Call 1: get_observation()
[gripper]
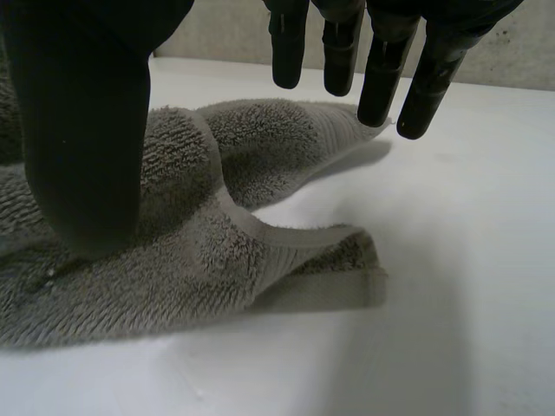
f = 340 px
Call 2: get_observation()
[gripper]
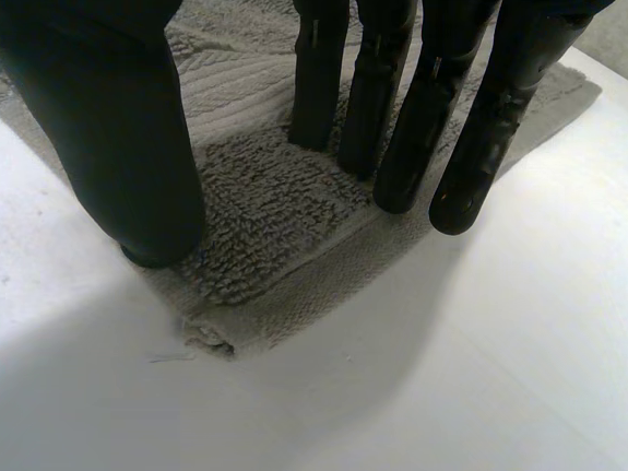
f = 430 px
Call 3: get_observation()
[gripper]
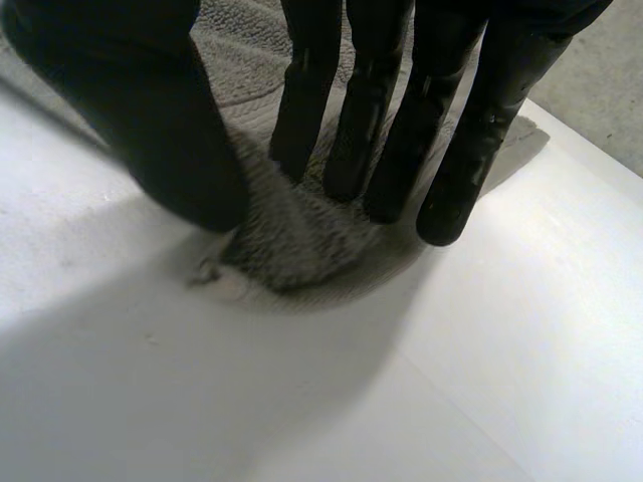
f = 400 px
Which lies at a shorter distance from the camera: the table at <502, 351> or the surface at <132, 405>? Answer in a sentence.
The surface at <132, 405> is closer to the camera.
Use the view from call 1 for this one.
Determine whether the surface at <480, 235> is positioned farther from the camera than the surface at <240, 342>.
Yes
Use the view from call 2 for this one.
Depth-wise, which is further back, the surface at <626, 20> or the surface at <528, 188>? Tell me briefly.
Farther: the surface at <626, 20>
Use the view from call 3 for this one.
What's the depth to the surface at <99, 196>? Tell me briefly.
Looks like 117 millimetres.
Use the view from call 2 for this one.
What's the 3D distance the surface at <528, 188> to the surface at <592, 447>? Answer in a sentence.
They're about 114 millimetres apart.
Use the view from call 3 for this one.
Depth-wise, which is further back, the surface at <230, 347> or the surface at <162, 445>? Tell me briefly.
Probably the surface at <230, 347>.
